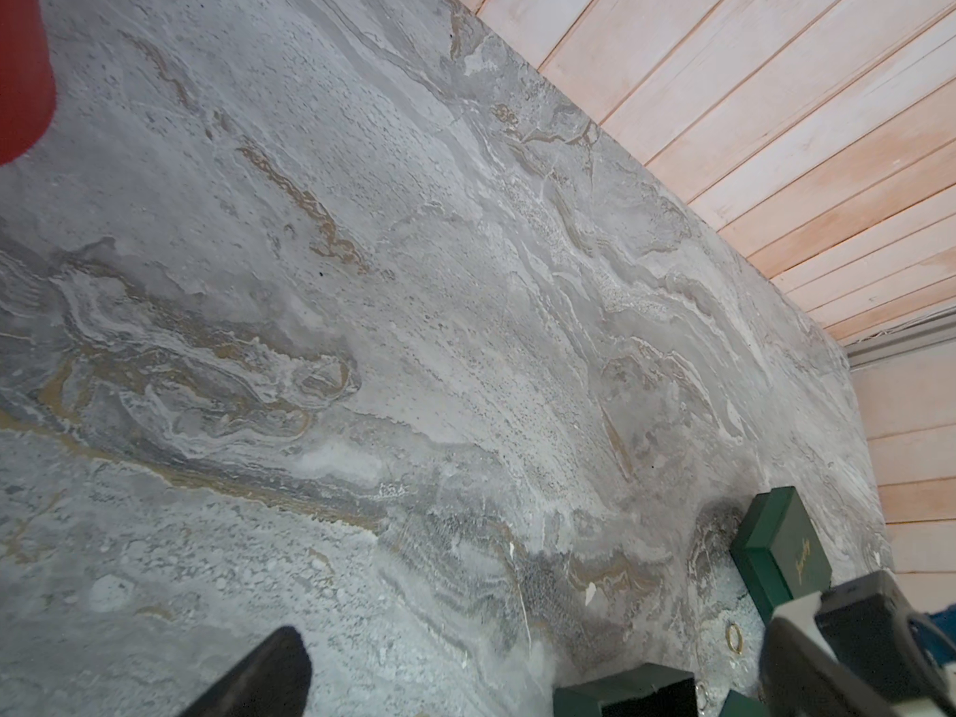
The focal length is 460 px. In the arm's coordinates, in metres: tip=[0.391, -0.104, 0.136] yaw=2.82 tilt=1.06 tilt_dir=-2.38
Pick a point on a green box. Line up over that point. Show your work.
Green box: pixel (779, 556)
Where the gripper would land: (340, 621)
Offset right in the picture ≈ 0.311 m
Offset up in the picture ≈ 0.034 m
Picture right, in the arm's axes = (cos(yaw), sin(yaw)) = (cos(2.82), sin(2.82)) = (-0.949, 0.316)
Picture up, in the arm's axes = (-sin(yaw), cos(yaw)) = (-0.316, -0.949)
Move = offset right × picture right + offset up × picture up = 0.311 × (-0.949, 0.316) + 0.034 × (-0.316, -0.949) = (-0.306, 0.066) m
Goal = tip + move = (0.391, -0.104) + (-0.306, 0.066) = (0.085, -0.038) m
Length of the move = √((-0.306)² + 0.066²) = 0.313 m
Lined up already (within 0.02 m)? 0.313 ≥ 0.02, so no
